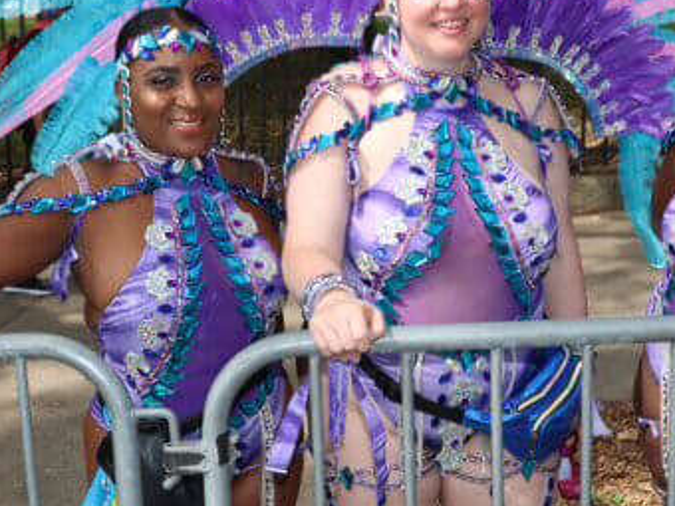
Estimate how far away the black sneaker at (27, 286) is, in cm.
720.7
